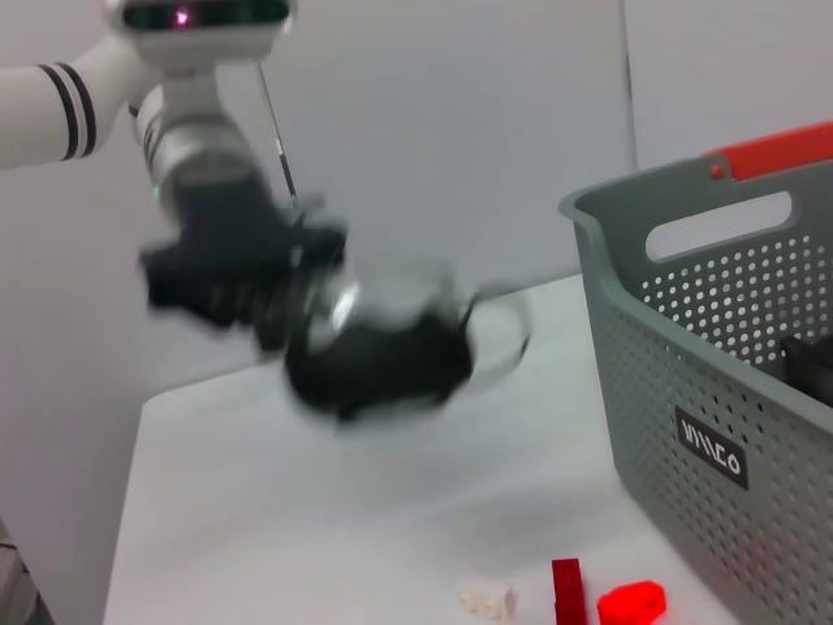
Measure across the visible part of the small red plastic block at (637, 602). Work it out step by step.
Actual span ≈ 3.8 cm
Edges: (598, 602), (665, 602)
Span in the image = 665 − 598 = 67 px
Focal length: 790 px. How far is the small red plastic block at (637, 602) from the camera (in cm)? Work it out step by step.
Depth = focal length × actual span ÷ span in the image = 790 × 3.8 ÷ 67 = 44.8 cm
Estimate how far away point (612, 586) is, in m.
0.463
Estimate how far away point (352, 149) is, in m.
0.844
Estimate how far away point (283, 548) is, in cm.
56.7
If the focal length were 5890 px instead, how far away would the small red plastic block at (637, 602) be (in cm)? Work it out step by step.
Depth = focal length × actual span ÷ span in the image = 5890 × 3.8 ÷ 67 = 334.1 cm
